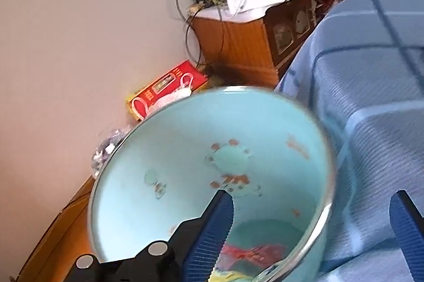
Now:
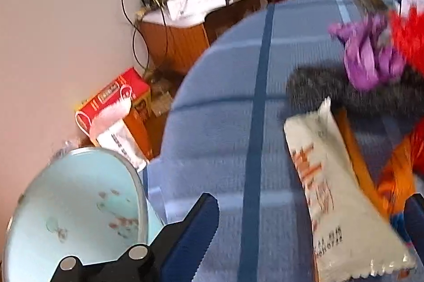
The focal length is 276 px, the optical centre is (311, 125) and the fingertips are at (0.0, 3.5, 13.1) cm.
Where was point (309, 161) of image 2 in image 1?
out of view
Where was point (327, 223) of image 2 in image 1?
out of view
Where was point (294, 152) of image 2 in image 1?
out of view
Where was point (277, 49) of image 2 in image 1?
[393, 17]
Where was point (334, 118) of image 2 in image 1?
out of view
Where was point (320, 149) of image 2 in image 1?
out of view
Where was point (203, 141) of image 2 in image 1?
[368, 69]
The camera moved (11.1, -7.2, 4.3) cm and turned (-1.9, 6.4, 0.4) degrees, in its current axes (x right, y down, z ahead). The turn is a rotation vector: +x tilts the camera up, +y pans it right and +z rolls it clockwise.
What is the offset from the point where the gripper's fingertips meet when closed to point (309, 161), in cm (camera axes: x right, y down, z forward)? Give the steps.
Match in image 1: out of view, so can't triangulate
Depth ≈ 15.4 cm
Right of the camera = (x − centre x) × depth / focal length = (309 − 311) × 15.4 / 276 = -0.1 cm
Down from the camera = (y − centre y) × depth / focal length = (161 − 125) × 15.4 / 276 = 2.0 cm
Offset = (right, down, depth) − fingertips = (-0.1, 2.0, 15.4) − (0.0, 3.5, 13.1) = (-0.1, -1.5, 2.3) cm
If I closed now, would that point be between the fingertips? no
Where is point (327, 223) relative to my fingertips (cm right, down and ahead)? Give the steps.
Match in image 1: out of view, so can't triangulate
Depth ≈ 10.3 cm
Right of the camera = (x − centre x) × depth / focal length = (327 − 311) × 10.3 / 276 = 0.6 cm
Down from the camera = (y − centre y) × depth / focal length = (223 − 125) × 10.3 / 276 = 3.7 cm
Offset = (right, down, depth) − fingertips = (0.6, 3.7, 10.3) − (0.0, 3.5, 13.1) = (0.6, 0.2, -2.8) cm
If I closed now, would that point be between the fingertips? maybe
